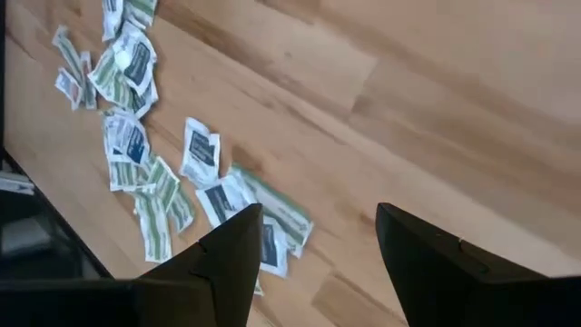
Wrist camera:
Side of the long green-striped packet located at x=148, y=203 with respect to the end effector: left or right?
left

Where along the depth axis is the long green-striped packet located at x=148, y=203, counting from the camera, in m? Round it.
0.29

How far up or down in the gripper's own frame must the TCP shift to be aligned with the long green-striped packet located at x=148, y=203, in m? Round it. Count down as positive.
0.08

